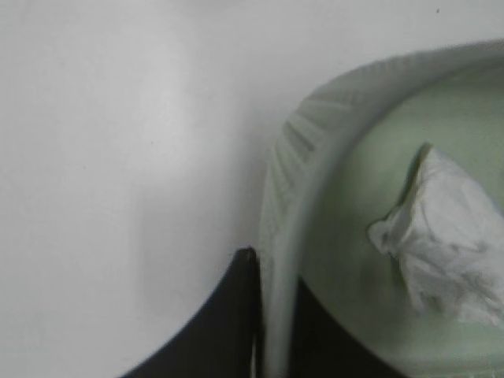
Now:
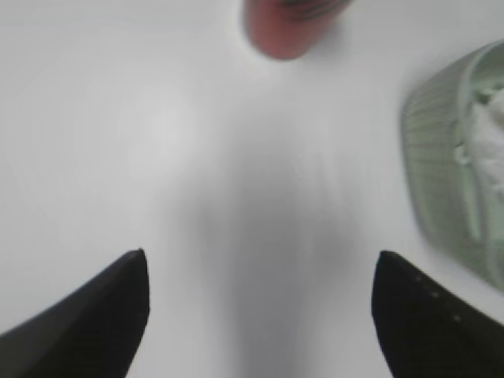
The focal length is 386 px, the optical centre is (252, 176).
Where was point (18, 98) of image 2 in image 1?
out of view
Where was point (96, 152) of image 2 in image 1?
out of view
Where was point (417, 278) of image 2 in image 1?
on the gripper
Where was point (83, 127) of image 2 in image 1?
out of view
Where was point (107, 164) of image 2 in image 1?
out of view
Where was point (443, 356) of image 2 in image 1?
on the gripper
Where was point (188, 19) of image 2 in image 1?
out of view
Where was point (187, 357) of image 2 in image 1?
out of view
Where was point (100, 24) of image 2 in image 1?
out of view
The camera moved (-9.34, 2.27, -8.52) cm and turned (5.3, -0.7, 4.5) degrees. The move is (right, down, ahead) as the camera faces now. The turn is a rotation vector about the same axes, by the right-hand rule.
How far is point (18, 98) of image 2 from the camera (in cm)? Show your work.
In image 1: out of view, so can't triangulate
Depth by eye ≈ 26.9 cm
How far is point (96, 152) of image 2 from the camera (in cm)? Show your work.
In image 1: out of view, so can't triangulate
Depth by eye ≈ 27.6 cm
